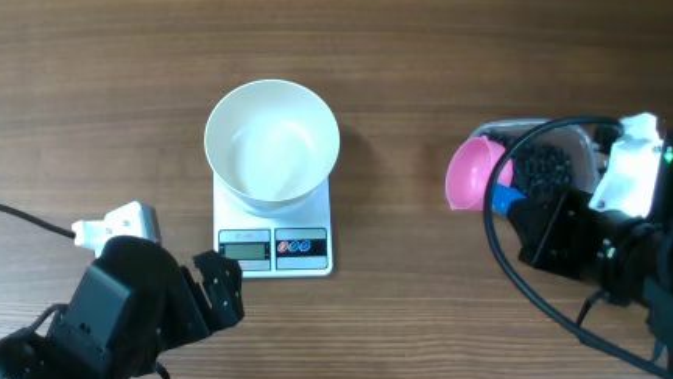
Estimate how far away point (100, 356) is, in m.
0.485
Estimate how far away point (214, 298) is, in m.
0.610
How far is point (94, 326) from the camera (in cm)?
48.0
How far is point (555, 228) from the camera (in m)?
0.539
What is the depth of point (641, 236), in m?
0.496
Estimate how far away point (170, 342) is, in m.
0.610
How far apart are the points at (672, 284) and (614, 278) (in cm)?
8.2
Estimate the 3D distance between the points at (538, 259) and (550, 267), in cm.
1.5
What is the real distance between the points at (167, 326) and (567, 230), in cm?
32.4
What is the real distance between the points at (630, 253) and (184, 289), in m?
0.336
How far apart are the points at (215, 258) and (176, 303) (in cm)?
5.0
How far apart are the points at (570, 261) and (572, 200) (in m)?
0.048
